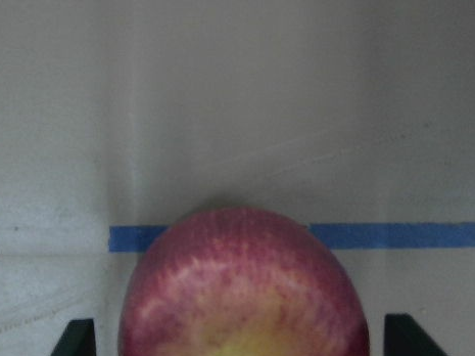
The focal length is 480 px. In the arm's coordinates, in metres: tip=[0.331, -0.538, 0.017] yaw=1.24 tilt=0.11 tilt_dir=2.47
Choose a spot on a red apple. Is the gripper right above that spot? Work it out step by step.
Red apple: at (242, 310)
Spot straight below the gripper: (236, 326)
Offset right in the image ~ -0.003 m
Offset up in the image ~ 0.021 m
Image right, in the arm's axes = (cos(yaw), sin(yaw)) = (cos(1.24), sin(1.24)) = (0.325, 0.946)
Image up, in the arm's axes = (-sin(yaw), cos(yaw)) = (-0.946, 0.325)
Move = offset right * image right + offset up * image up = -0.003 * (0.325, 0.946) + 0.021 * (-0.946, 0.325) = (-0.021, 0.004) m
New position = tip + move = (0.331, -0.538) + (-0.021, 0.004) = (0.310, -0.534) m
Length of the move = sqrt((-0.021)**2 + 0.004**2) = 0.021 m
Lined up (within 0.02 m)? 0.021 >= 0.02, so no
